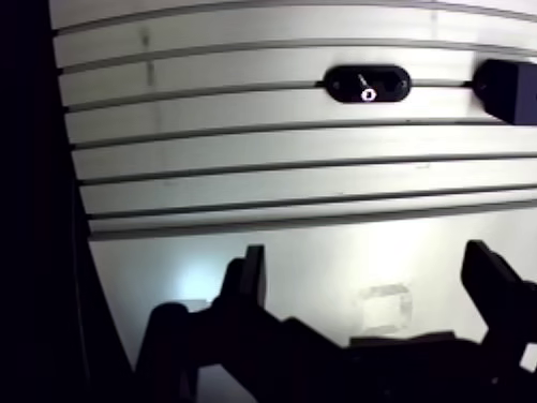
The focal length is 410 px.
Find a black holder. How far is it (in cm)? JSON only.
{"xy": [393, 81], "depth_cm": 46.1}
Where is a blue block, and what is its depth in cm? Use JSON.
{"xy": [517, 79], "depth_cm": 41.7}
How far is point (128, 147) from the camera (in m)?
0.482
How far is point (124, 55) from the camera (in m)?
0.434
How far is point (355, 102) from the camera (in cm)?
47.1
